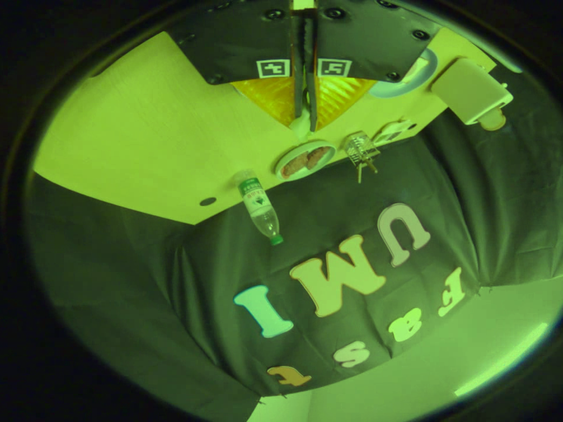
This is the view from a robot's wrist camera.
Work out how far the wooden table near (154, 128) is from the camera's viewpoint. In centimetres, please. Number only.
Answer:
23.0
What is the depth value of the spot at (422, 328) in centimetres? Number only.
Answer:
77.5
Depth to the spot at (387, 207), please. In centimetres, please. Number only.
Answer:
90.3
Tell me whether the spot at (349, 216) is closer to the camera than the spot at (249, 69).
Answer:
No.
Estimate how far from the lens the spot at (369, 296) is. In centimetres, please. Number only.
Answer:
82.8
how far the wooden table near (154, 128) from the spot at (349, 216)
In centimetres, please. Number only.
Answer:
87.6
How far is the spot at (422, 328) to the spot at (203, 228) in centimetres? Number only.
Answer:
151.4
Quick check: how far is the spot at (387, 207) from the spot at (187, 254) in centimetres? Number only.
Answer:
102.7
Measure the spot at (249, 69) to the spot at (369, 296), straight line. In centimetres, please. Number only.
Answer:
106.8
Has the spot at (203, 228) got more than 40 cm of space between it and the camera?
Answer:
Yes.
